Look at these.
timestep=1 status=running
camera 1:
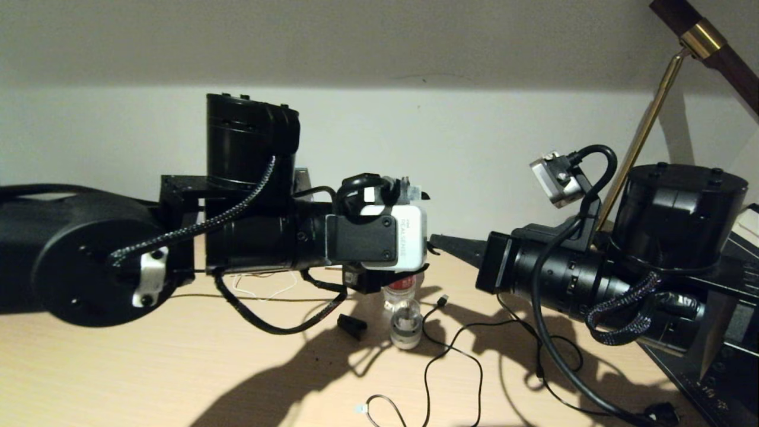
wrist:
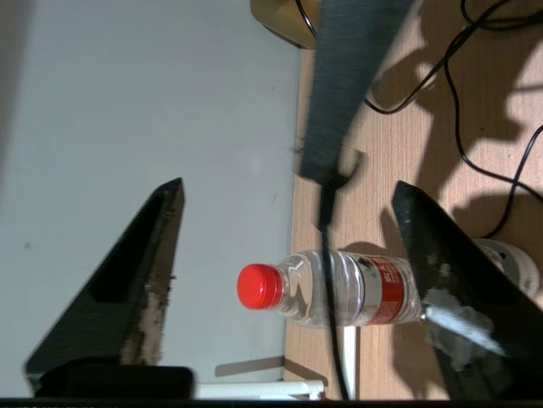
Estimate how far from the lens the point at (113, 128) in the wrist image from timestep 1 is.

Seen from the camera, the point at (113, 128) in the wrist image from timestep 1 lies at a depth of 41.5 cm.

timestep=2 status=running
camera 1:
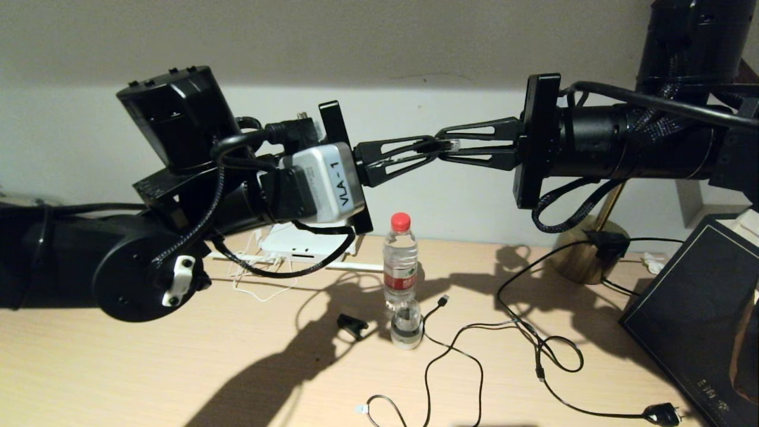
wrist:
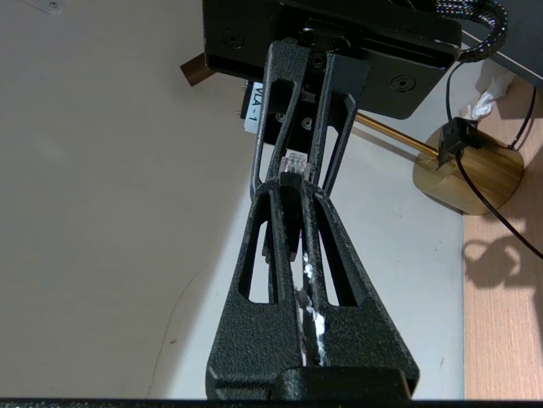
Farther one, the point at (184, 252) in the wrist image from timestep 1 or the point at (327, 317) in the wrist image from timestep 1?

Checking the point at (184, 252) in the wrist image from timestep 1 against the point at (327, 317) in the wrist image from timestep 1, the farther from the camera turns out to be the point at (184, 252) in the wrist image from timestep 1.

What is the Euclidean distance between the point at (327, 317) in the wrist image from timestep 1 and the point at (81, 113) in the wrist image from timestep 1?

Going straight from the point at (327, 317) in the wrist image from timestep 1 to the point at (81, 113) in the wrist image from timestep 1 covers 32.9 cm.

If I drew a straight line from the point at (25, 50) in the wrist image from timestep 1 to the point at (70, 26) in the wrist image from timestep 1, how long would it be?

The segment joining the point at (25, 50) in the wrist image from timestep 1 and the point at (70, 26) in the wrist image from timestep 1 has a length of 6.0 cm.

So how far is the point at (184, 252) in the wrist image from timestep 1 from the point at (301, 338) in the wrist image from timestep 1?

A straight line from the point at (184, 252) in the wrist image from timestep 1 to the point at (301, 338) in the wrist image from timestep 1 would be 21.8 cm long.

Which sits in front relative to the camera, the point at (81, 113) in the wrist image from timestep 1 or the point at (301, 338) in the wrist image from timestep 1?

Weighing the point at (81, 113) in the wrist image from timestep 1 against the point at (301, 338) in the wrist image from timestep 1 for camera distance, the nearer is the point at (81, 113) in the wrist image from timestep 1.

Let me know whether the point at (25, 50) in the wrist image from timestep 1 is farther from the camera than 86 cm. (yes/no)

No.

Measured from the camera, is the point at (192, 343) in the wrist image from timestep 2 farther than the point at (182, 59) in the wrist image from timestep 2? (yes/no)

No.

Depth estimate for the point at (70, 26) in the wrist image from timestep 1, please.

The distance from the camera to the point at (70, 26) in the wrist image from timestep 1 is 39.9 cm.

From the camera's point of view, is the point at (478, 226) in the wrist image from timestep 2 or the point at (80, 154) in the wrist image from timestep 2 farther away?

Looking at the point at (80, 154) in the wrist image from timestep 2 and the point at (478, 226) in the wrist image from timestep 2, the one further back is the point at (478, 226) in the wrist image from timestep 2.

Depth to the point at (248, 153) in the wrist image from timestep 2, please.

The depth of the point at (248, 153) in the wrist image from timestep 2 is 53.6 cm.

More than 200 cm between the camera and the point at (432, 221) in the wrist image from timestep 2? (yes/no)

No.

